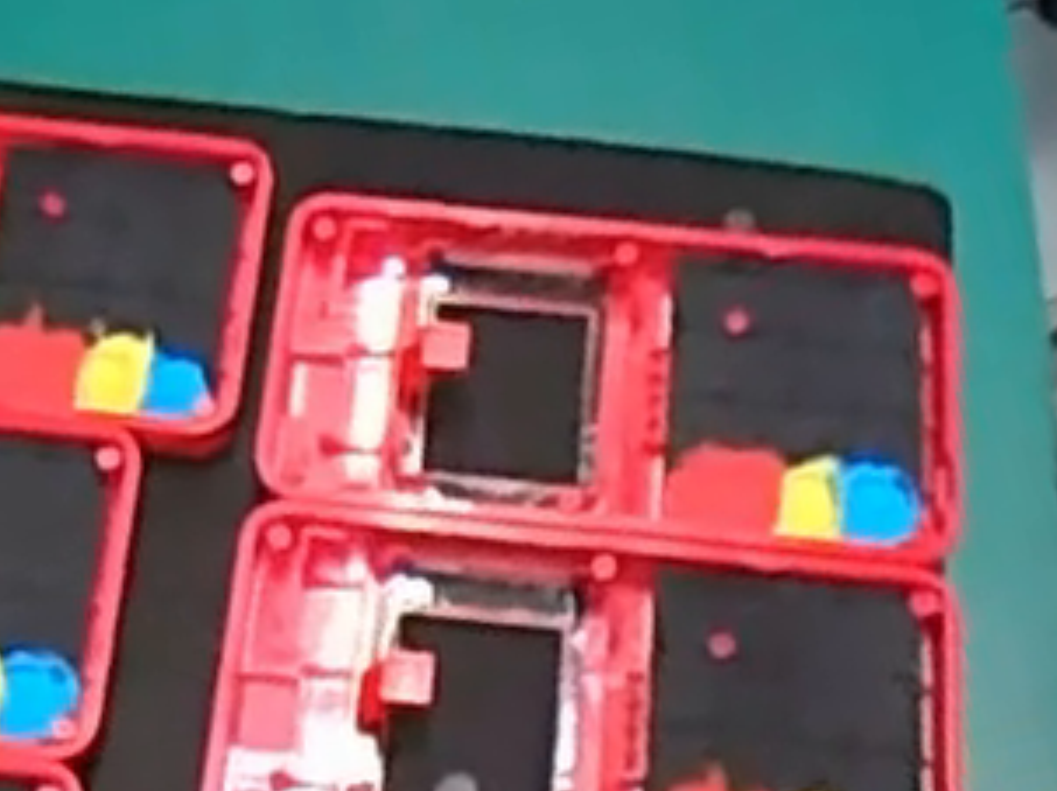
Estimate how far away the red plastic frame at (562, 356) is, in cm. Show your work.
Endpoints: (267, 343), (959, 405)
True span ≈ 12.4 cm
Apparent span = √((959 - 267)² + (405 - 343)²) = 695 px
Focal length ≈ 2250 px
Depth = focal length · true span / apparent span = 2250 · 12.4 / 695 = 40.1 cm
